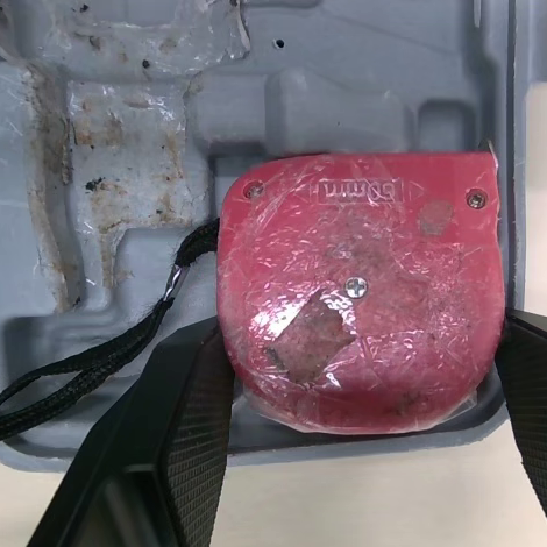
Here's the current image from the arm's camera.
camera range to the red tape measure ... 88 mm
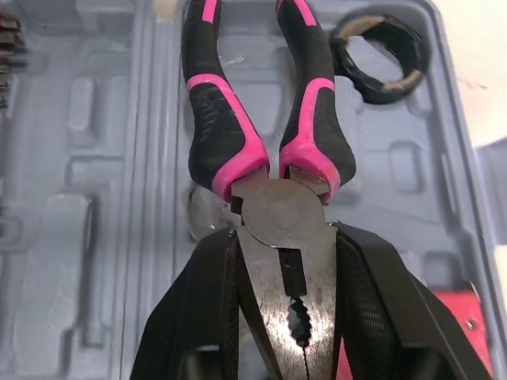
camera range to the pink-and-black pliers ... 105 mm
